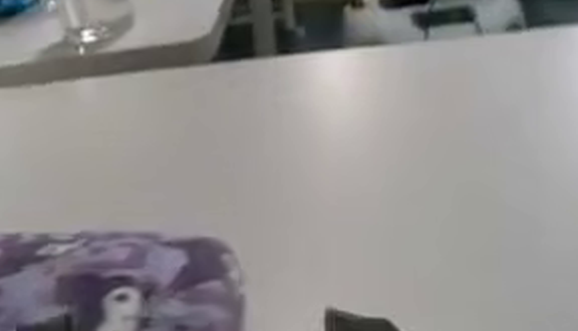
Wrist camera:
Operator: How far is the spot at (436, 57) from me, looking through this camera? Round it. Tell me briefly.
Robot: The spot at (436, 57) sits about 48 centimeters away.
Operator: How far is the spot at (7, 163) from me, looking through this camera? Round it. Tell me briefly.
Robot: The spot at (7, 163) sits about 41 centimeters away.
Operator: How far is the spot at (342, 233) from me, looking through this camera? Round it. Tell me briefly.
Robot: The spot at (342, 233) sits about 31 centimeters away.
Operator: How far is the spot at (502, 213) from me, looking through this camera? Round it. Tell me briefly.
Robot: The spot at (502, 213) sits about 31 centimeters away.
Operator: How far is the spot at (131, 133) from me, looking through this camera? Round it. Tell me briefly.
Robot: The spot at (131, 133) sits about 43 centimeters away.
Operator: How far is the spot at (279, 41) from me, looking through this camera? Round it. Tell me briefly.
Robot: The spot at (279, 41) sits about 298 centimeters away.
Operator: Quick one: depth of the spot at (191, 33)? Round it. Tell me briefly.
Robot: I'd estimate 59 centimeters.
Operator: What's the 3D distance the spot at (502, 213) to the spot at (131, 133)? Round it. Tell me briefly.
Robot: Estimated: 24 centimeters.
